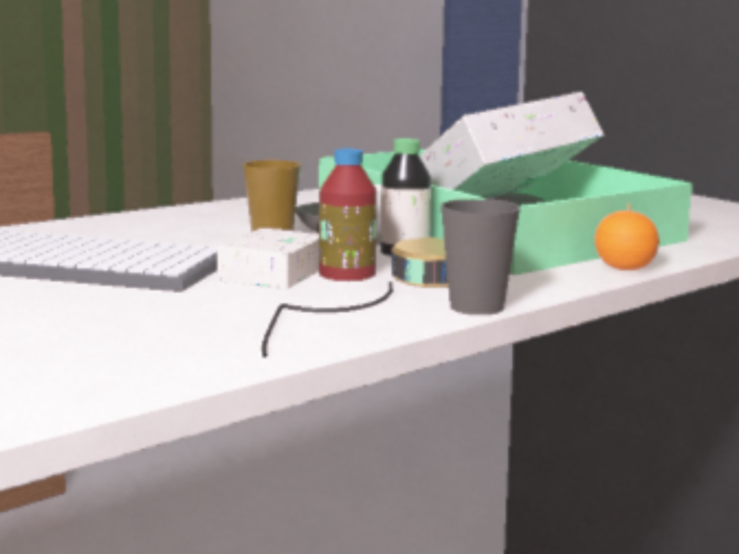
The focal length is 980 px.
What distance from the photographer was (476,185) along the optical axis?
1.236 m

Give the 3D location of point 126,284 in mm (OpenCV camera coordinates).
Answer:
(-241, 6, 1000)

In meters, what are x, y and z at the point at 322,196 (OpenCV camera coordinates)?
(-0.049, -0.084, 1.022)

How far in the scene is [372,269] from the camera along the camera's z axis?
1.043 m

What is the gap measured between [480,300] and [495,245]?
0.181 ft

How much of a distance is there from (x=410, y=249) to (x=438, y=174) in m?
0.226

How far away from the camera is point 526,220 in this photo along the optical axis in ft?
3.450

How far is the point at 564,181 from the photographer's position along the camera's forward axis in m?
1.380

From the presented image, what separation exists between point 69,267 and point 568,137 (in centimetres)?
61.3

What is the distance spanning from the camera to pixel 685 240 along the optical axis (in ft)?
4.005

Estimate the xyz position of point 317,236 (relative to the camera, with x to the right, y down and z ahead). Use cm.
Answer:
(-5.5, -4.5, 106.5)

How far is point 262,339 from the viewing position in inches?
33.14

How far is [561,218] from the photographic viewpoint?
1.082 meters

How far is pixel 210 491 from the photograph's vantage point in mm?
2550

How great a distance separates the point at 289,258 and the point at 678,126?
822 millimetres

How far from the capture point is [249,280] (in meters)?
1.012
